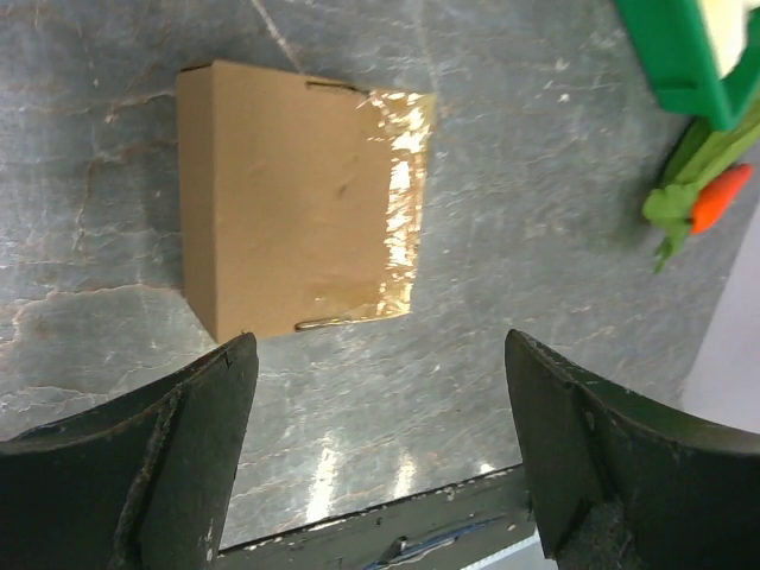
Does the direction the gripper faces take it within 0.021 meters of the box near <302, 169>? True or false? false
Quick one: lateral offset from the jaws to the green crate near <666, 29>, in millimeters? 213 millimeters right
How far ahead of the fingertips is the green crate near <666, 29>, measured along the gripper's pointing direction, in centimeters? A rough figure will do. about 29 centimeters
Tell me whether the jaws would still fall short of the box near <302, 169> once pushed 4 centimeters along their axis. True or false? true
